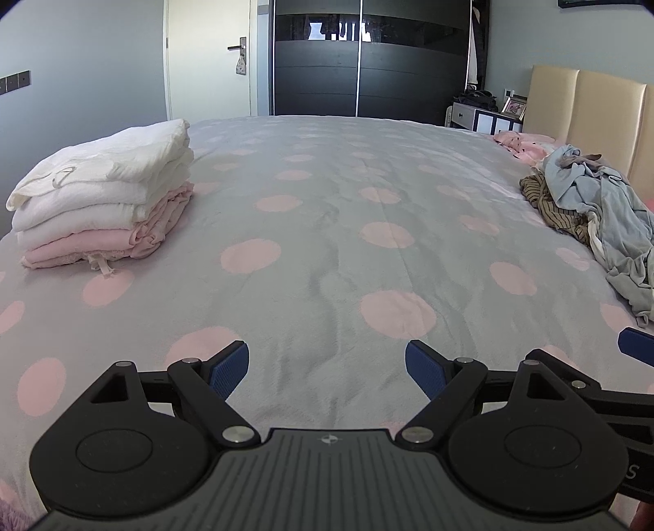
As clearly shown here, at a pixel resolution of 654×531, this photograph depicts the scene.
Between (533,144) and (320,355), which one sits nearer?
(320,355)

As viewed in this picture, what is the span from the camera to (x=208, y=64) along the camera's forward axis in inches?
77.16

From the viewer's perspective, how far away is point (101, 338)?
0.226m

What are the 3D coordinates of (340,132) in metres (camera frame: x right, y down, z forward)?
(0.040, -0.505, 1.019)

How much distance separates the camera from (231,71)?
2009mm

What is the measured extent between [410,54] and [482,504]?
8.569 ft

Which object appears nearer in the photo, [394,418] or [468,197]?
[394,418]

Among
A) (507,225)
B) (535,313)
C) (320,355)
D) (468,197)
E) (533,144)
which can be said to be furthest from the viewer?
(533,144)

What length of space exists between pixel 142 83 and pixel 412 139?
85.74 inches

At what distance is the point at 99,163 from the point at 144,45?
242.6cm

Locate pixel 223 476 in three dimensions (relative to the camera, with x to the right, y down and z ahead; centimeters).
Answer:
(-2.0, 3.8, 4.5)

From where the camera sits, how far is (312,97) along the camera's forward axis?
2170 millimetres

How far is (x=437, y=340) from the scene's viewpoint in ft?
0.813

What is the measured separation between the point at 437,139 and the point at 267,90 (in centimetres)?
169.4

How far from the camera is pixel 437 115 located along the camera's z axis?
214.2cm

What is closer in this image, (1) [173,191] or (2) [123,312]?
(2) [123,312]

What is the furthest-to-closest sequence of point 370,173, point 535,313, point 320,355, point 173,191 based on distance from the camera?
point 370,173 > point 173,191 > point 535,313 > point 320,355

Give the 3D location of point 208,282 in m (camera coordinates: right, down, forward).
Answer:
(-0.126, 0.011, 0.301)

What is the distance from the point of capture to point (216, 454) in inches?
2.11

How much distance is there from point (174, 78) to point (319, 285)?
2780 millimetres

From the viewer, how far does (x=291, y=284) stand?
304mm

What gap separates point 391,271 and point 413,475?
290 millimetres

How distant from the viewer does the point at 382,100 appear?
2.132 m
